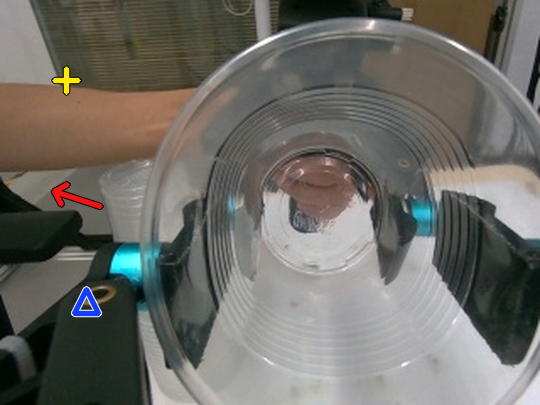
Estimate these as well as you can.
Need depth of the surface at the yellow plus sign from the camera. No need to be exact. 228 centimeters
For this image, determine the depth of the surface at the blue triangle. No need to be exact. 7 centimeters
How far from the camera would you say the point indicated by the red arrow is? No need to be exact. 230 centimeters
